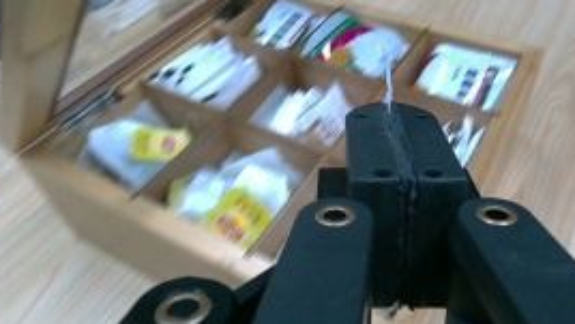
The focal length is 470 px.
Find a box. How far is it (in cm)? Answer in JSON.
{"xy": [91, 46], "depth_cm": 24.9}
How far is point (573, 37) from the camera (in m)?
0.455
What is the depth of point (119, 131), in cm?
26.7
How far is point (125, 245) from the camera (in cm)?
25.2
